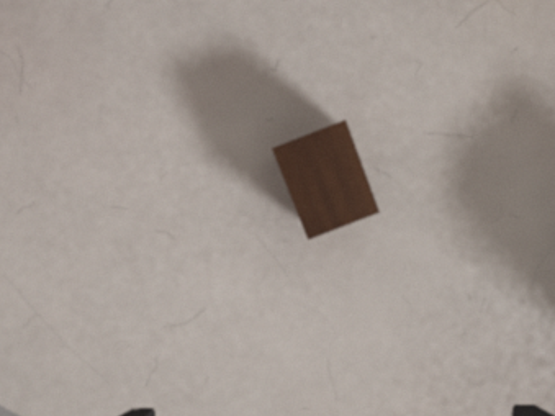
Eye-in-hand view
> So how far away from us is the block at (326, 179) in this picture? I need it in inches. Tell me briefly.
Approximately 9.3 inches.
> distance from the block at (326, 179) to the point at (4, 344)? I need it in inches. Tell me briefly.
Roughly 7.2 inches in a straight line.
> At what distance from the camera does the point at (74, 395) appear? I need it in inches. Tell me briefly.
Somewhere near 11.9 inches.
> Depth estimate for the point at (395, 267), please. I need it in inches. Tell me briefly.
About 11.3 inches from the camera.
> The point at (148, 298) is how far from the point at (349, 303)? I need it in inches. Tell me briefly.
approx 3.9 inches
